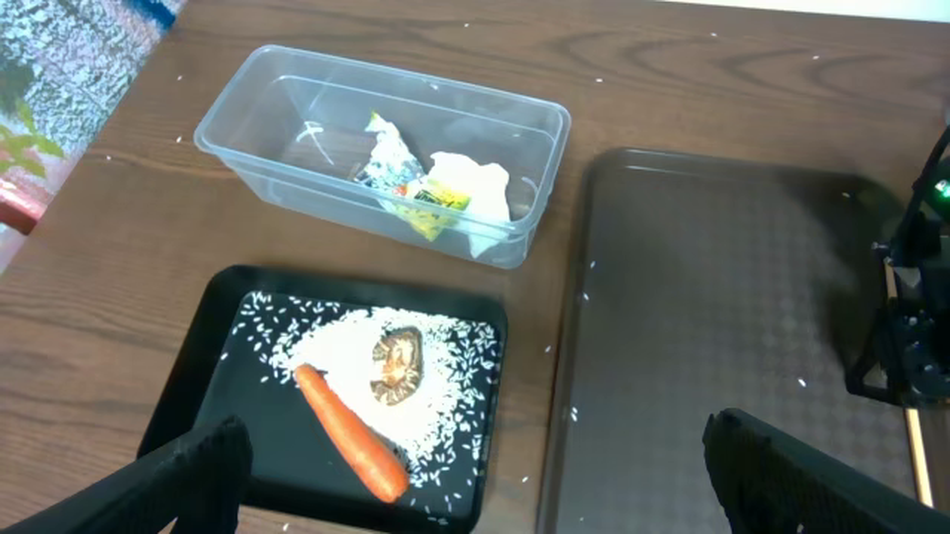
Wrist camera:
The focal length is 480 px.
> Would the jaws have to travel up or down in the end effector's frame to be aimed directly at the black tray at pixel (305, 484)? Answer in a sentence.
In the gripper's frame, the vertical direction toward the black tray at pixel (305, 484) is down.
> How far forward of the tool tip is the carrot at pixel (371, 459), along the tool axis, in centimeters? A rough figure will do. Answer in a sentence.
Along the tool axis, the carrot at pixel (371, 459) sits beyond the tool tip by 19 cm.
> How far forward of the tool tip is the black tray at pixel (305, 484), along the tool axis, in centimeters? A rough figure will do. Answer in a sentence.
Along the tool axis, the black tray at pixel (305, 484) sits beyond the tool tip by 20 cm.
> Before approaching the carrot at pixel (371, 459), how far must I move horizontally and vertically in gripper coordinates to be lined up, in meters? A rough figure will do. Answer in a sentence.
Aligning the claw with the carrot at pixel (371, 459) in the gripper's frame takes 0.08 m left and 0.22 m down.
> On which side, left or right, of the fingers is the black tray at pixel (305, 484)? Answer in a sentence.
With respect to the fingers, the black tray at pixel (305, 484) is located on the left.
